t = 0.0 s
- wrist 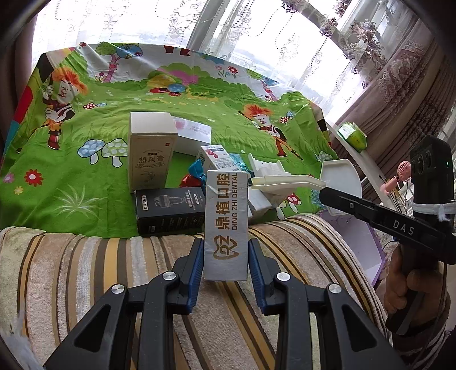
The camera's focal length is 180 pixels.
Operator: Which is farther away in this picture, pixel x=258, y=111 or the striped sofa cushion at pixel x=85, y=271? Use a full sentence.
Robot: Between pixel x=258, y=111 and the striped sofa cushion at pixel x=85, y=271, the one lying at greater depth is pixel x=258, y=111.
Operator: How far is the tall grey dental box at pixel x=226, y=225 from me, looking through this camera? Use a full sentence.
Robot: The depth at the tall grey dental box at pixel x=226, y=225 is 0.116 metres.
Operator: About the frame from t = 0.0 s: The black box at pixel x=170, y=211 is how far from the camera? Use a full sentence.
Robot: The distance between the lens and the black box at pixel x=170, y=211 is 0.182 metres.
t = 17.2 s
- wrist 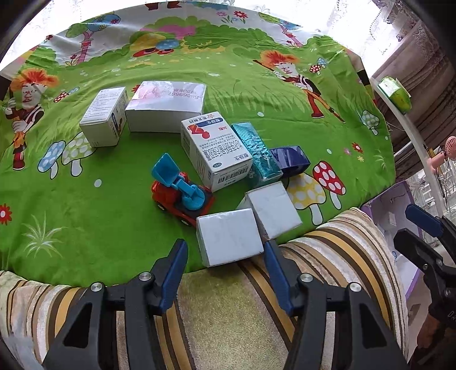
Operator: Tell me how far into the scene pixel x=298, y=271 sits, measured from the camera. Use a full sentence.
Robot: The camera is separated from pixel x=298, y=271 by 0.083 metres.
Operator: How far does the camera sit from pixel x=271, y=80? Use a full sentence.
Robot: The distance between the lens and pixel x=271, y=80 is 0.293 metres.
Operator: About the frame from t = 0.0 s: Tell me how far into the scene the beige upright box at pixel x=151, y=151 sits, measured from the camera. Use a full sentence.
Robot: The beige upright box at pixel x=151, y=151 appears at a camera distance of 0.173 metres.
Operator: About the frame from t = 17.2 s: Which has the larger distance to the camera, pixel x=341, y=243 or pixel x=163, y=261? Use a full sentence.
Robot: In terms of distance to the camera, between pixel x=341, y=243 and pixel x=163, y=261 the larger belongs to pixel x=341, y=243.
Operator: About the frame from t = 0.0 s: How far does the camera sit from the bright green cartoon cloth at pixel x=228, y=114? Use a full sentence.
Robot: The picture puts the bright green cartoon cloth at pixel x=228, y=114 at a depth of 0.478 metres.
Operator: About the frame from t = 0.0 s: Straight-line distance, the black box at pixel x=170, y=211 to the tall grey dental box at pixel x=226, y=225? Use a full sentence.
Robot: Going straight from the black box at pixel x=170, y=211 to the tall grey dental box at pixel x=226, y=225 covers 0.088 metres.
